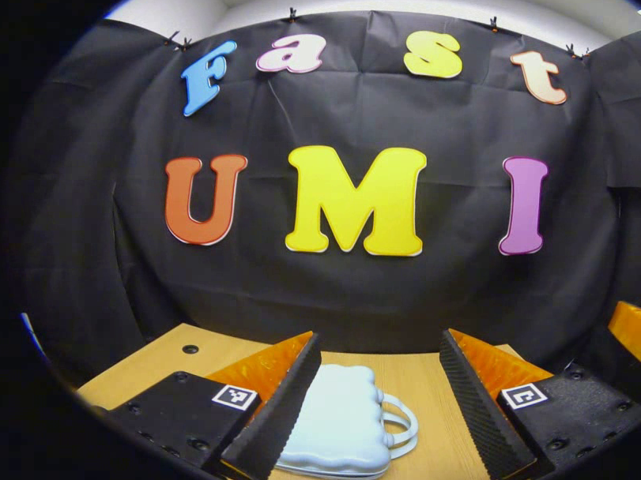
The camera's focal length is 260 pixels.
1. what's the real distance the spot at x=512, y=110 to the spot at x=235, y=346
112.1 cm
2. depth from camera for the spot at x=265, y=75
60.7 cm
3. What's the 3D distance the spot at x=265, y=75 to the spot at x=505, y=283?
99.0 cm
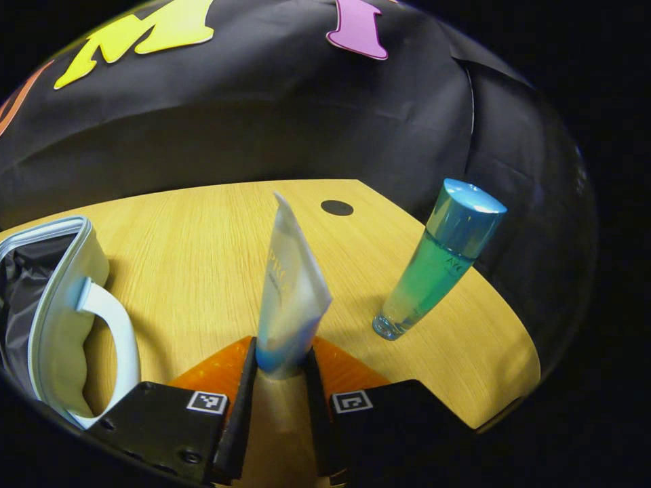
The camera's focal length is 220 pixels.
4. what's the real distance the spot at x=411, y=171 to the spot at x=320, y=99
29.0 cm
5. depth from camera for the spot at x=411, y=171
48.0 cm
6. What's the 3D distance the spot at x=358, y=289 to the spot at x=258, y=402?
14.9 cm
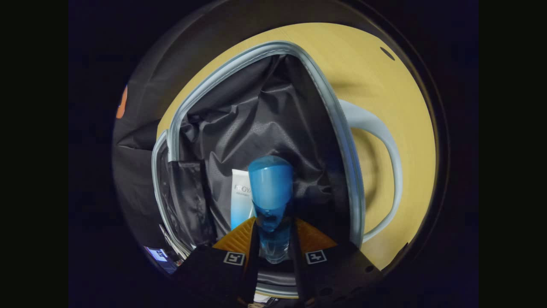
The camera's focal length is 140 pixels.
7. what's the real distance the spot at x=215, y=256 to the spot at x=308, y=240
6.4 cm
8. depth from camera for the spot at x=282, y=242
11.4 cm
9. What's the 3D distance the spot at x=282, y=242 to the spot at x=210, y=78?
23.0 cm
